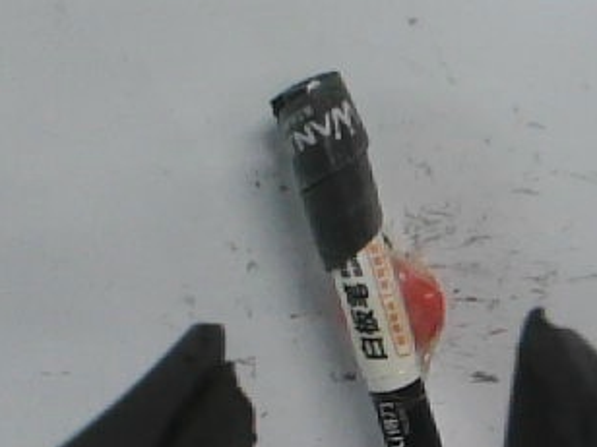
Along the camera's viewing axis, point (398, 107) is 25.4 cm out.
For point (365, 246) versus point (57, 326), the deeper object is point (57, 326).
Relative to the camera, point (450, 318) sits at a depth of 26.7 cm.
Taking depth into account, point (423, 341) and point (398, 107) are 6.3 cm apart.
